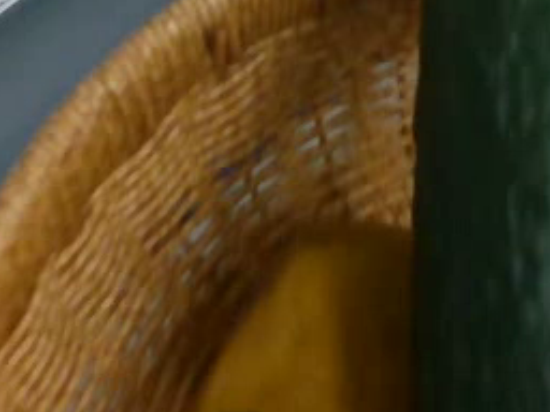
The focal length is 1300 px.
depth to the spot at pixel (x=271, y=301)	0.278 m.
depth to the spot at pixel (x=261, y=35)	0.292 m.
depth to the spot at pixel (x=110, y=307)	0.297 m.
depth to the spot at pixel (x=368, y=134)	0.329 m.
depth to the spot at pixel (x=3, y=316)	0.261 m.
